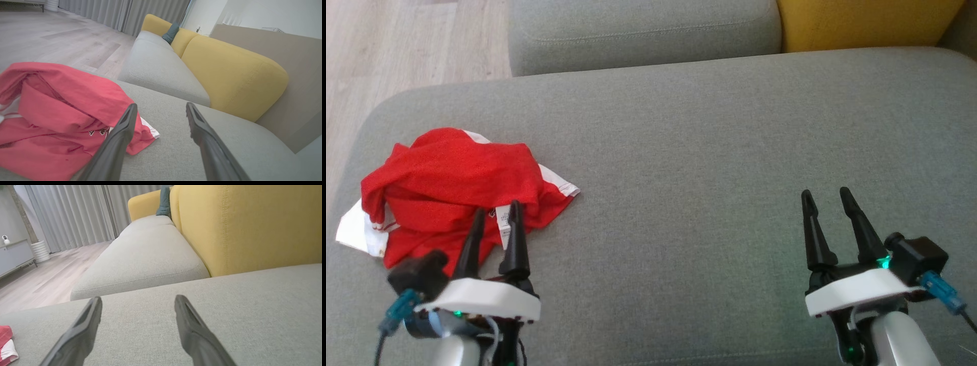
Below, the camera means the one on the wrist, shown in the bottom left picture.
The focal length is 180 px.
The spot at pixel x=144, y=242: more than 100 inches from the lens or not? Yes or no?
no
Any idea how far the spot at pixel x=62, y=292 is from the spot at pixel x=259, y=262? I need it in inches. Just the number.
62.8
Distance of the spot at pixel x=111, y=251 from the lens? I need it in inches. Just the number.
41.5
Could you check if the spot at pixel x=210, y=351 is closer to the camera than 6 inches? Yes or no?
yes
Give me the range from the camera to the spot at pixel x=280, y=298. I need it in inches. Just the number.
13.6
Which is further into the scene, the spot at pixel x=35, y=287 or the spot at pixel x=259, y=262?
spot at pixel x=35, y=287
What is the direct line distance between the spot at pixel x=144, y=242 and the spot at pixel x=111, y=251? I need it in inches. Just the number.
7.9
How far back from the lens is the spot at pixel x=62, y=292? I need it in inches. Just the number.
62.5
